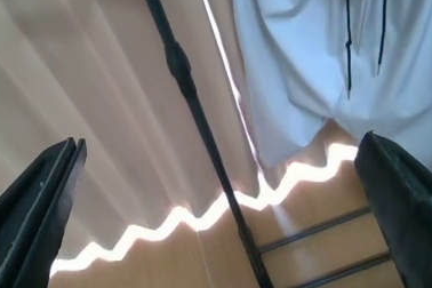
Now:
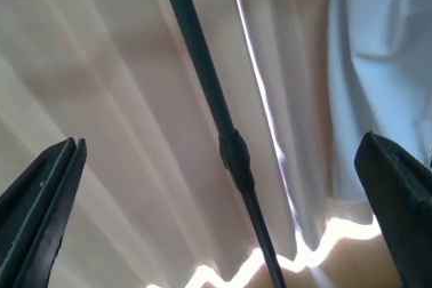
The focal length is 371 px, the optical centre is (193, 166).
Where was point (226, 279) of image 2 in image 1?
[198, 216]
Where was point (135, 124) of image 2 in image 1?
[111, 64]
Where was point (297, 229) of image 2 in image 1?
[259, 170]
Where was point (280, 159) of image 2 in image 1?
[237, 98]
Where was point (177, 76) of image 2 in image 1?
[145, 20]
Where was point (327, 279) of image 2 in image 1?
[286, 215]
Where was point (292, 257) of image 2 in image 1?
[255, 196]
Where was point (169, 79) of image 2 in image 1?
[138, 23]
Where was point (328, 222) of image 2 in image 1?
[288, 166]
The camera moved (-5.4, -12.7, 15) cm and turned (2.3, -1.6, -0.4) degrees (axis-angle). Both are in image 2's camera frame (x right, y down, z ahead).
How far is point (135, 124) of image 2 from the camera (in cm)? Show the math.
Same point in image 1: (111, 64)
Lens distortion: small
Corrected for the turn = (111, 64) rotated by (-2.3, 1.6, 0.4) degrees = (123, 80)
Disparity in y = 80 - 124 = -44 px
Pixels from centre = 80 - 166 = -86 px
Depth = (focal length · move down - pixels from centre · move ahead) / disparity = (371 · (-12.7) - (-86) · 15) / (-44) = (-4711.7 - (-1290)) / (-44) = -3421.7 / (-44) = 77.8 cm
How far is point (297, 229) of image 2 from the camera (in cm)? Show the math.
Same point in image 1: (259, 170)
Lens distortion: small
Corrected for the turn = (259, 170) rotated by (-2.3, 1.6, 0.4) degrees = (270, 185)
Disparity in y = 185 - 229 = -44 px
Pixels from centre = 185 - 166 = 19 px
Depth = (focal length · move down - pixels from centre · move ahead) / disparity = (371 · (-12.7) - 19 · 15) / (-44) = (-4711.7 - 285) / (-44) = -4996.7 / (-44) = 113.6 cm
